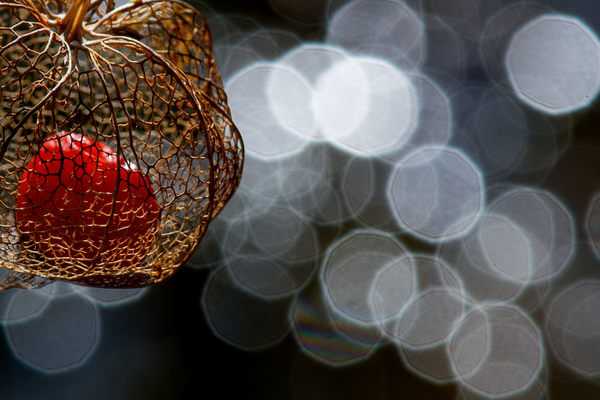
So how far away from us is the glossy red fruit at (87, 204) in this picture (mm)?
60 mm, roughly.

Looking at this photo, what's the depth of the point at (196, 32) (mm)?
That's 76 mm.

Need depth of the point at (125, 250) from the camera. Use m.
0.061 m.

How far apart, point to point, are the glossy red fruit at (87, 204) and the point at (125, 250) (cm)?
Around 0.6 cm, point to point.

